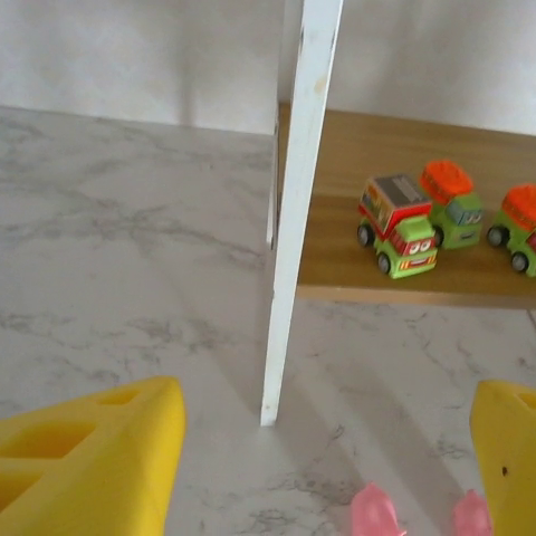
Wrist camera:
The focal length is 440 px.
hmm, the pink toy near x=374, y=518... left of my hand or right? right
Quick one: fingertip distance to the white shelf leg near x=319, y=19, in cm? ~11.1 cm
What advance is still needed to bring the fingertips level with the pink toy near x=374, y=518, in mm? ~98 mm
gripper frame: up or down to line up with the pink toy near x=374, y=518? down
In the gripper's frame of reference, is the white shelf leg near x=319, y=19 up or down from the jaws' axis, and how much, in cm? up: 7.3 cm
